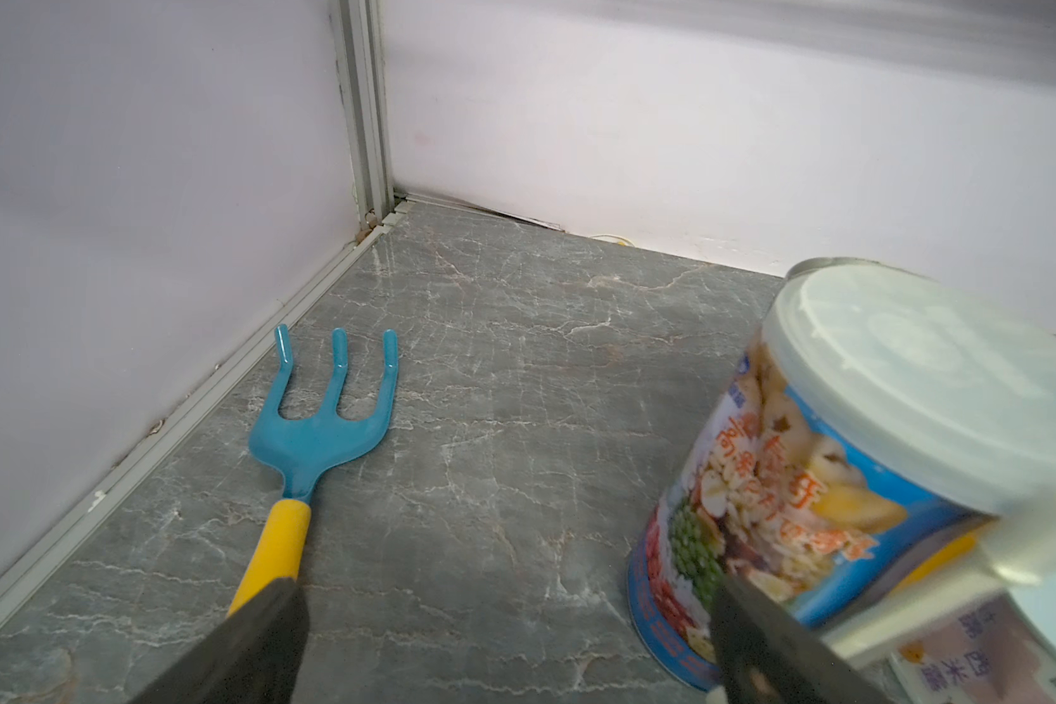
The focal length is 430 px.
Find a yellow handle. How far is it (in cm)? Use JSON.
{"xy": [282, 538], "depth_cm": 18.1}
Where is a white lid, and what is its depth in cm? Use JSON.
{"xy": [958, 393], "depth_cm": 8.3}
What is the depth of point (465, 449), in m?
0.24
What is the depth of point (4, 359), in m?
0.20
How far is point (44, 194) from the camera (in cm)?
20.6
